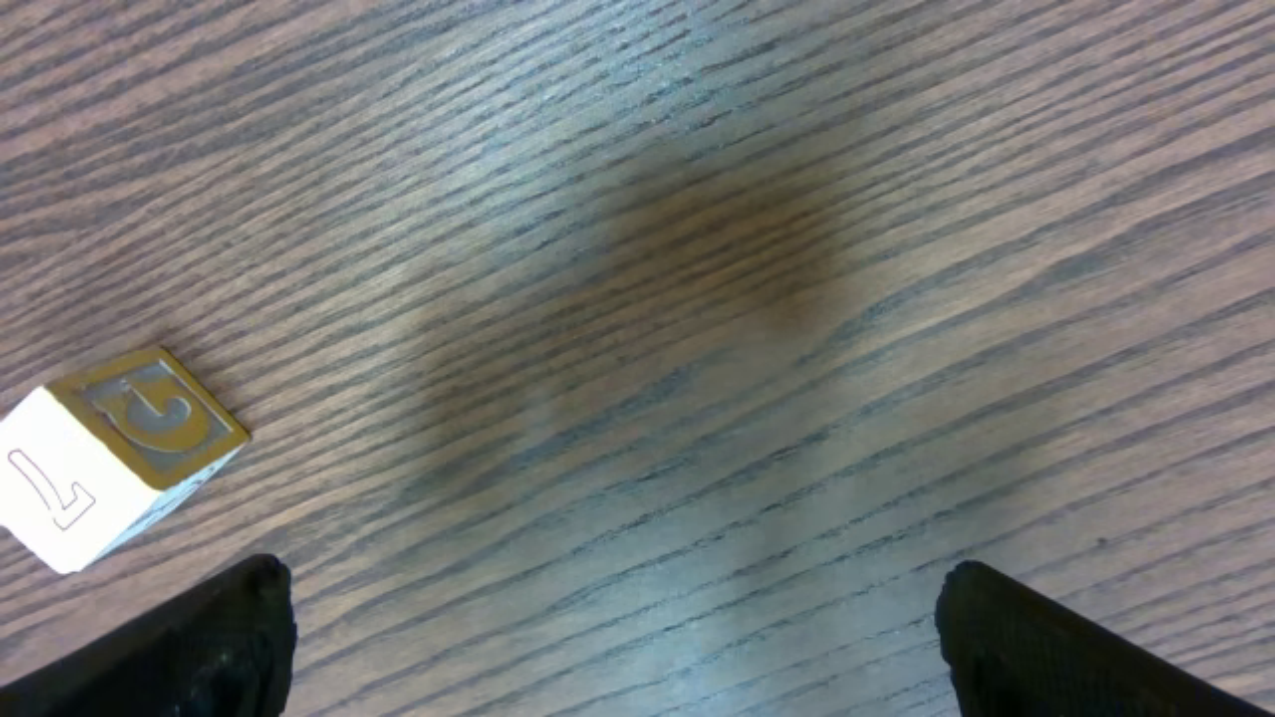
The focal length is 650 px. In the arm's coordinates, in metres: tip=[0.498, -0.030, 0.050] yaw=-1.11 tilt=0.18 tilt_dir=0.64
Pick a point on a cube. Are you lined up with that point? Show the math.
Cube: pixel (116, 439)
Going straight down, the gripper lands at: (640, 449)
Offset right in the picture ≈ -0.099 m
Offset up in the picture ≈ 0.011 m
Picture right, in the arm's axes = (cos(yaw), sin(yaw)) = (cos(-1.11), sin(-1.11)) = (0.445, -0.896)
Picture up, in the arm's axes = (-sin(yaw), cos(yaw)) = (0.896, 0.445)
Move = offset right × picture right + offset up × picture up = -0.099 × (0.445, -0.896) + 0.011 × (0.896, 0.445) = (-0.034, 0.094) m
Goal = tip + move = (0.498, -0.030) + (-0.034, 0.094) = (0.464, 0.064) m
Length of the move = √((-0.034)² + 0.094²) = 0.100 m
Lined up (within 0.02 m)? 0.100 ≥ 0.02, so no
